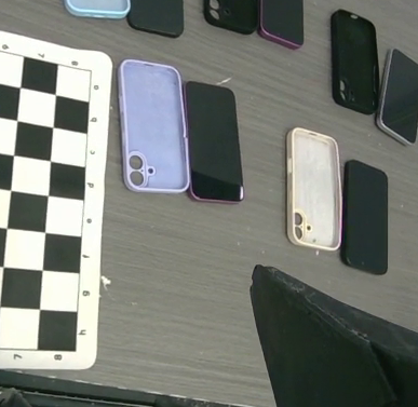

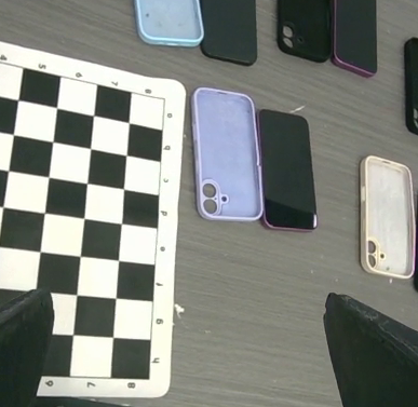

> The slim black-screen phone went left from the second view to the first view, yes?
Yes
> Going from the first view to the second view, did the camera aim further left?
Yes
